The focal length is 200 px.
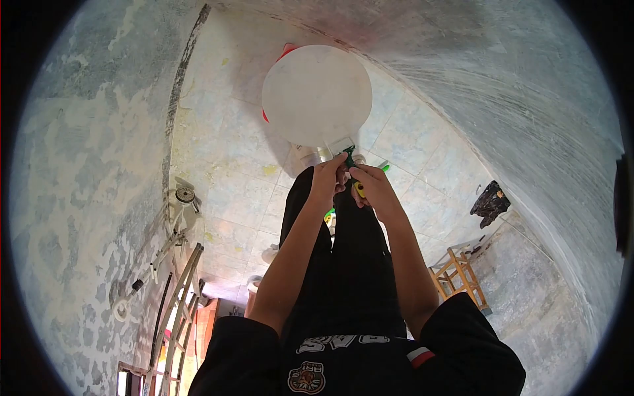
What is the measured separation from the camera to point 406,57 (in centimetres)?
45.9

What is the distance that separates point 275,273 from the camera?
366 millimetres

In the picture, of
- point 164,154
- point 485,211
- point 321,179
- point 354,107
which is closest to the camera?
point 321,179

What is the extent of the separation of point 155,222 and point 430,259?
2.363m

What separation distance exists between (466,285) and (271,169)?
1.920m

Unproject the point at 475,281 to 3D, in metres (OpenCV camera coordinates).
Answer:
(1.519, 0.750, 1.465)

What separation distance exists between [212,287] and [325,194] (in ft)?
6.343

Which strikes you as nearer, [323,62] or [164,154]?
[323,62]

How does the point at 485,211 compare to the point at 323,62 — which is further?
the point at 485,211

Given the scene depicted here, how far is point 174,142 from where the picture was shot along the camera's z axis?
874 millimetres

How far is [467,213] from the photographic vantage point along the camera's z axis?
1453 millimetres

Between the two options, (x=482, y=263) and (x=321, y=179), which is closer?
(x=321, y=179)

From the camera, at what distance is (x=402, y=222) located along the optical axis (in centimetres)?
35.0

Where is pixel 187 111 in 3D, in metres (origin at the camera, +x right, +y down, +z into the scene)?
(-0.683, -0.483, 0.794)

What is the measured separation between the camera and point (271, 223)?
1.305 m

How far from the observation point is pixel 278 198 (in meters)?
1.179

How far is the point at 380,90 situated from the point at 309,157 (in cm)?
49.8

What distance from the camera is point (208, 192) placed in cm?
111.2

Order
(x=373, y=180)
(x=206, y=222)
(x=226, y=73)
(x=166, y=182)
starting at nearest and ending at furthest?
(x=373, y=180) < (x=226, y=73) < (x=166, y=182) < (x=206, y=222)

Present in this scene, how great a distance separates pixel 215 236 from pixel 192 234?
24.9 centimetres

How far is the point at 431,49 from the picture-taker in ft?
0.995

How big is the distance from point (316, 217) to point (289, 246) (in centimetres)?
8.0

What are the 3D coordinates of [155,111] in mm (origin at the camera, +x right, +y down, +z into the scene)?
(-713, -409, 589)
